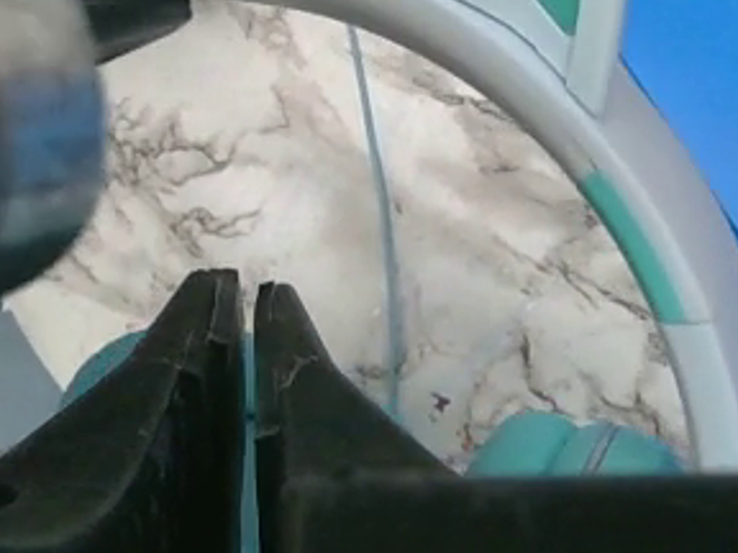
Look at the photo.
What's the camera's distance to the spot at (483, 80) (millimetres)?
135 millimetres
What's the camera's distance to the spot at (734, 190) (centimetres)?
33.6 centimetres
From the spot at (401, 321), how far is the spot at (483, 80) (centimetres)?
22.8 centimetres
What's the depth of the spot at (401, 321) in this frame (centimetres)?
36.0 centimetres
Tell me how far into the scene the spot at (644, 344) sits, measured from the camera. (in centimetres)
34.1 centimetres
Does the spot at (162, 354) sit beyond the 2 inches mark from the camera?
yes
